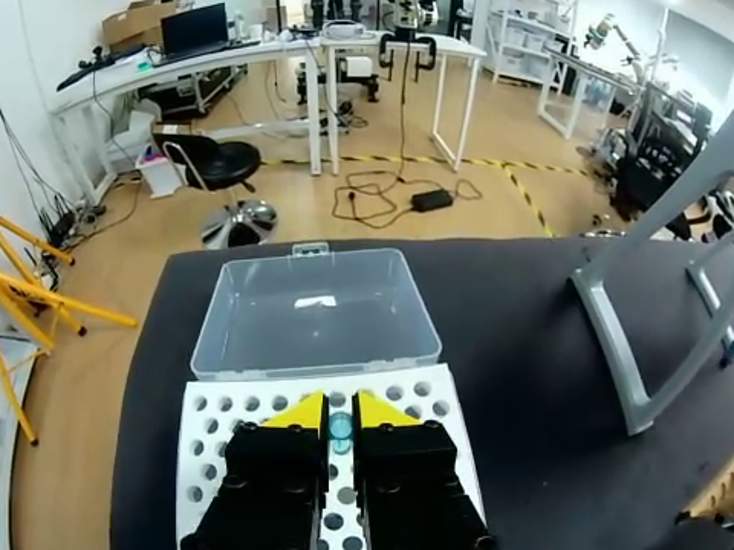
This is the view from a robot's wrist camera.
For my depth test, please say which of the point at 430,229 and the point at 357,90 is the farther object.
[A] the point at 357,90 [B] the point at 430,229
A
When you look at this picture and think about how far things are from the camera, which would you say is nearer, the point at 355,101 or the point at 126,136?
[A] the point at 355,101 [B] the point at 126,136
B
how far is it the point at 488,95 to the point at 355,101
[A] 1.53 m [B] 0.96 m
A
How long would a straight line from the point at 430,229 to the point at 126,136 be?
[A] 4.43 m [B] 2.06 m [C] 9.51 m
B
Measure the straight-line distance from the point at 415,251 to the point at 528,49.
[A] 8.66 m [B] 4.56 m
B
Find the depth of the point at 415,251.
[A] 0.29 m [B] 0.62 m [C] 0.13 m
A
